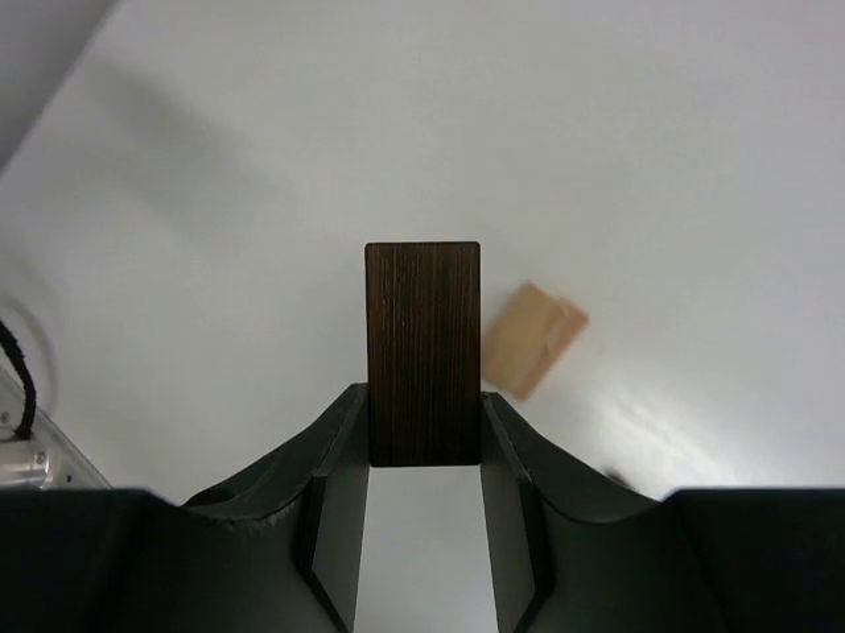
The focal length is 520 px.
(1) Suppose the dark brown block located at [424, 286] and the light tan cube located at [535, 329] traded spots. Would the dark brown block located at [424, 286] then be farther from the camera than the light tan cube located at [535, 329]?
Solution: yes
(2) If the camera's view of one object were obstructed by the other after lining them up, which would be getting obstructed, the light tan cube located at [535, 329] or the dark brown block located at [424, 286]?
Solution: the light tan cube
